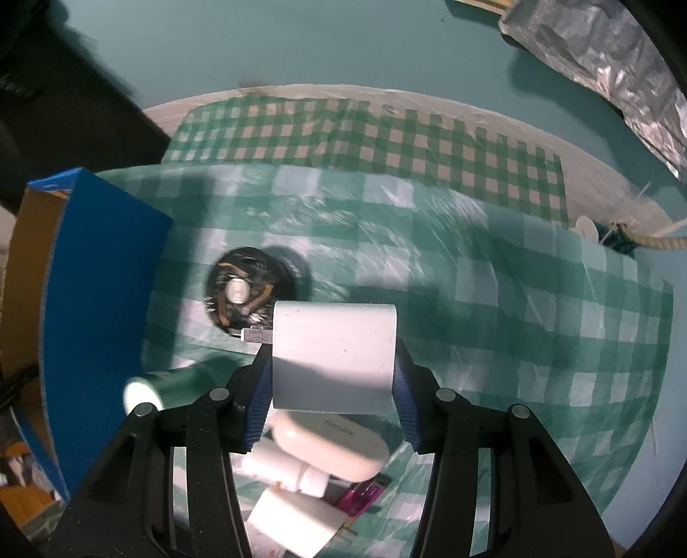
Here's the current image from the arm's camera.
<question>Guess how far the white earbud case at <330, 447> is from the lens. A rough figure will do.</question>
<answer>~5 inches.</answer>
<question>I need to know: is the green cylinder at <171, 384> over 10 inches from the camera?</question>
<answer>No.</answer>
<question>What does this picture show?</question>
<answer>A black gripper holds a white block above a table with a green and white checked cover, where several small objects lie near a blue box.</answer>
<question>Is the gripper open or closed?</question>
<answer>Closed around a white block</answer>
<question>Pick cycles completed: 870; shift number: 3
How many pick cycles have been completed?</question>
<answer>870 pick cycles have been completed.</answer>
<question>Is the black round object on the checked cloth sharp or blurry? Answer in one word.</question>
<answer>Blurry</answer>
